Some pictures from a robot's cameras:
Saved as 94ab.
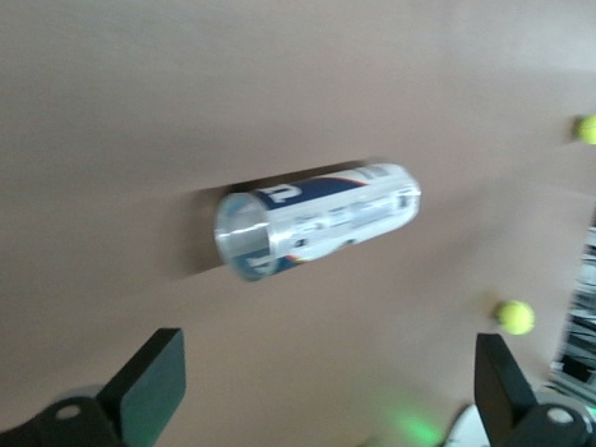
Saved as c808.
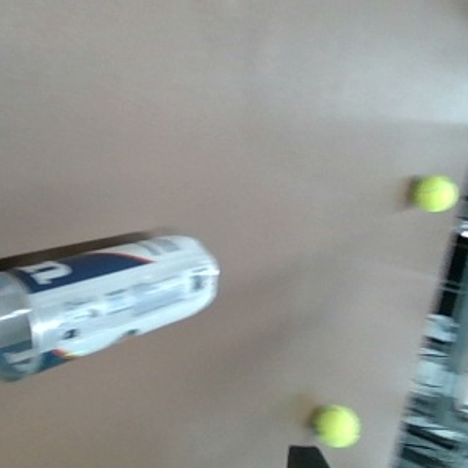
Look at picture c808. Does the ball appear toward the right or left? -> right
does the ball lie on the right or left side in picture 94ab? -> right
